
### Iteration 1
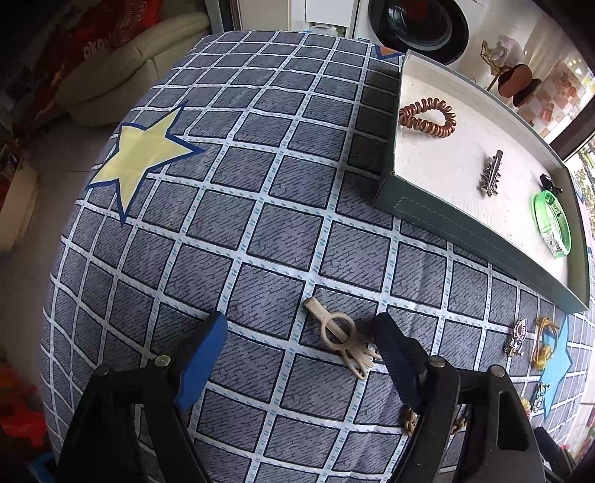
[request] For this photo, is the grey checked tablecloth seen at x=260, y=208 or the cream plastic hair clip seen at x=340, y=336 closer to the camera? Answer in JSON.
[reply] {"answer": "cream plastic hair clip"}
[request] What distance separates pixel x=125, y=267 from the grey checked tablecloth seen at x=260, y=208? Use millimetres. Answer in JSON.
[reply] {"answer_mm": 104}
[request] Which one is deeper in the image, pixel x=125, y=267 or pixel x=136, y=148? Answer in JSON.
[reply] {"answer": "pixel x=136, y=148"}

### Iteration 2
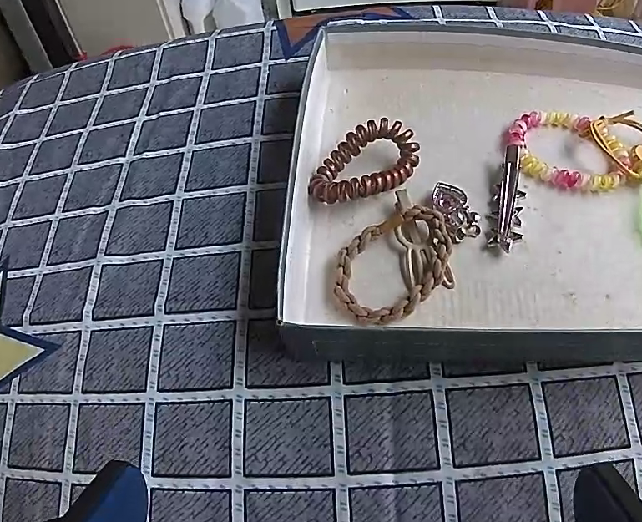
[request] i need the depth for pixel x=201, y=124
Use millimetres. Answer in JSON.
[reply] {"answer_mm": 321}
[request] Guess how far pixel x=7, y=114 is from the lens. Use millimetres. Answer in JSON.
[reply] {"answer_mm": 365}
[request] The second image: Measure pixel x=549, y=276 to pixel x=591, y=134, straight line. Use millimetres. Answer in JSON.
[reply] {"answer_mm": 109}
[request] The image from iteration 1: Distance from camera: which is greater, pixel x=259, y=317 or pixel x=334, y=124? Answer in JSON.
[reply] {"answer": "pixel x=334, y=124"}
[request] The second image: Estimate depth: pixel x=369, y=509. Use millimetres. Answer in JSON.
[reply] {"answer_mm": 185}
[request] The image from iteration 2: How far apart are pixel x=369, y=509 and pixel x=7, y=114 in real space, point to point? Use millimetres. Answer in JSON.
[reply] {"answer_mm": 405}
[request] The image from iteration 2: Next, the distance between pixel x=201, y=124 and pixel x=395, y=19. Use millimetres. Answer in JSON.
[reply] {"answer_mm": 165}
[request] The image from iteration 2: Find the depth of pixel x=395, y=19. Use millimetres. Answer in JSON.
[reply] {"answer_mm": 358}
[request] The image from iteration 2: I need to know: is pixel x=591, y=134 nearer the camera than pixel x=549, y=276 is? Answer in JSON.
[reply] {"answer": false}
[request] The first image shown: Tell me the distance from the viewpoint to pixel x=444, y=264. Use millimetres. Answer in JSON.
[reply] {"answer_mm": 128}
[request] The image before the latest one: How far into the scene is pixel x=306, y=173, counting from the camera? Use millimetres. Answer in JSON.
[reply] {"answer_mm": 144}
